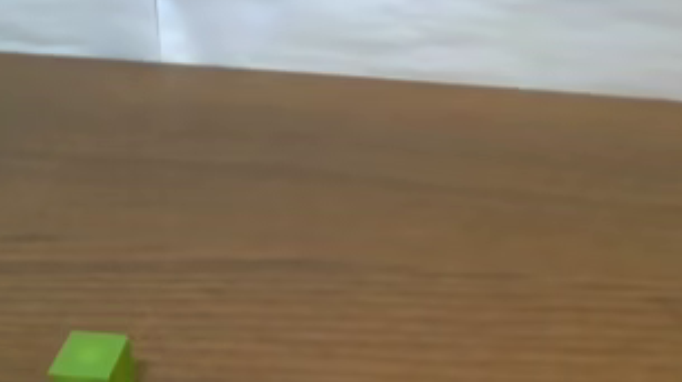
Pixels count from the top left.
Okay, the green cube at (92, 376) versus the spot at pixel (575, 211): which one's closer to the camera? Use a full sentence. Looking at the green cube at (92, 376) and the spot at pixel (575, 211), what sits nearer the lens is the green cube at (92, 376).
Looking from the camera, how much further away is the spot at pixel (305, 108) than the spot at pixel (25, 202)? Round it. Use a full sentence. Depth-wise, the spot at pixel (305, 108) exceeds the spot at pixel (25, 202) by 13 centimetres.
distance the green cube at (92, 376) and the spot at pixel (25, 202)
Round it. Reply in plain English. Straight-line distance, the green cube at (92, 376) to the spot at pixel (25, 202): 20 centimetres.
Which is nearest the camera out of the spot at pixel (191, 130) and the spot at pixel (148, 54)? Use a full sentence. When the spot at pixel (191, 130) and the spot at pixel (148, 54) are compared by distance to the camera, the closer is the spot at pixel (191, 130).
Distance of the spot at pixel (387, 59) from the lens? Round it. Tell me briefly. The depth of the spot at pixel (387, 59) is 65 centimetres.
distance the spot at pixel (575, 211) and the spot at pixel (387, 59)
Round it. Use a full sentence. The straight-line distance between the spot at pixel (575, 211) and the spot at pixel (387, 59) is 24 centimetres.
How far away does the spot at pixel (323, 88) sit from the point where this was shot? Round it. Use a full sentence. The scene depth at the spot at pixel (323, 88) is 63 centimetres.
From the spot at pixel (191, 130), how far is the spot at pixel (305, 108)? Round it. Use a full sentence. The 3D distance between the spot at pixel (191, 130) and the spot at pixel (305, 108) comes to 9 centimetres.
